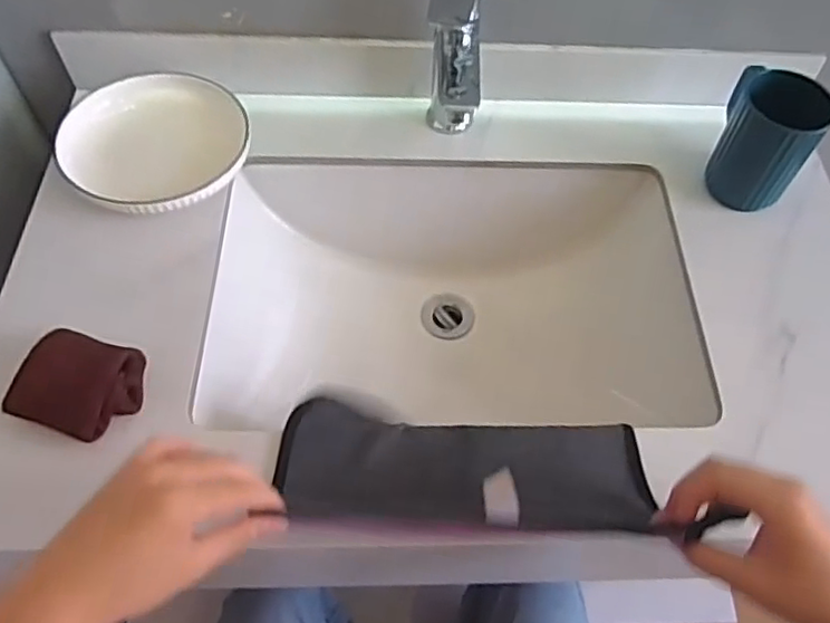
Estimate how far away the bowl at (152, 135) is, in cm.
66.4
